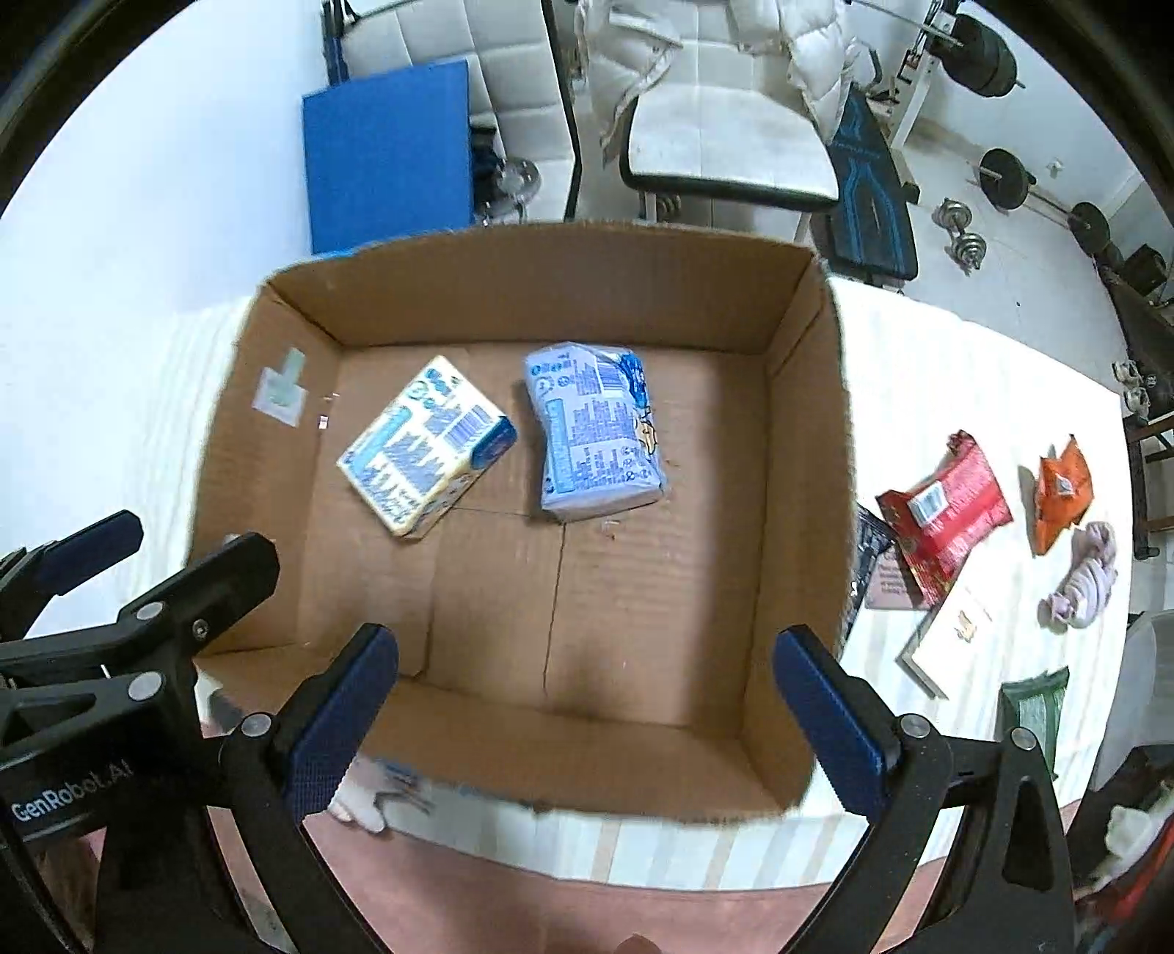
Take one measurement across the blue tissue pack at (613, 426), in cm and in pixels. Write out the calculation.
True span ≈ 6.3 cm
Opposite edges: (543, 435), (652, 422)
Span in pixels = √((652 − 543)² + (435 − 422)²) = 110 px
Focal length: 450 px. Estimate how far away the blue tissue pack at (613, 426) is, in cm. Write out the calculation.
Depth = focal length × true span ÷ span in pixels = 450 × 6.3 ÷ 110 = 25.8 cm
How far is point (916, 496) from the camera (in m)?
0.23
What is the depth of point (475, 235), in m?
0.19
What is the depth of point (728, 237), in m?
0.17
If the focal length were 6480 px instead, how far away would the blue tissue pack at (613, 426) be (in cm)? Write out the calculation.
Depth = focal length × true span ÷ span in pixels = 6480 × 6.3 ÷ 110 = 371.1 cm
